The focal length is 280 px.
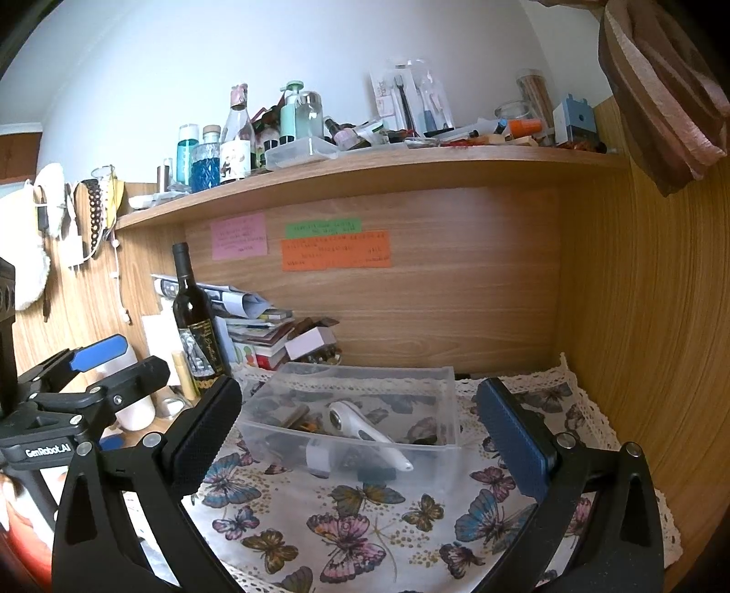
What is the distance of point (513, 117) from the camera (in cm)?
29.3

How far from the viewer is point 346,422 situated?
0.340 m

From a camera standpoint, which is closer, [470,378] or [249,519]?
[249,519]

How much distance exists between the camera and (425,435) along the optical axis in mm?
337

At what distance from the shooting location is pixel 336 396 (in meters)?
0.448

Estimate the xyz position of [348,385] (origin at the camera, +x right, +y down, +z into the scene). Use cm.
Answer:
(-1.5, 13.8, 45.7)

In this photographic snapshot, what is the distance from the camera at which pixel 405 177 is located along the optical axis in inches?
12.13

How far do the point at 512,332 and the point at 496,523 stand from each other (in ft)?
1.145

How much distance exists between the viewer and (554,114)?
0.253 metres

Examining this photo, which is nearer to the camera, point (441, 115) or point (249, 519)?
point (249, 519)

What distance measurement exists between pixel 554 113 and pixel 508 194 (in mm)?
168

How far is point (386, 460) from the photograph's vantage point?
0.248 metres

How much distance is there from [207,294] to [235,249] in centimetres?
14.5

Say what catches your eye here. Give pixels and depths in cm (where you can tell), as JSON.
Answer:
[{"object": "clear plastic bin", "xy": [361, 420]}, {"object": "butterfly-print cloth", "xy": [365, 516], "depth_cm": 22.4}, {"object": "dark wine bottle", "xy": [196, 324], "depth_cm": 38.7}]

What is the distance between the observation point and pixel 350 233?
1.581 ft

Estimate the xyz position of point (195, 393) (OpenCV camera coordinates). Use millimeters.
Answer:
(-315, 177, 460)

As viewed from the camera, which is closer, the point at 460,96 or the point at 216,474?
the point at 216,474

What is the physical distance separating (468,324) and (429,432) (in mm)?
215
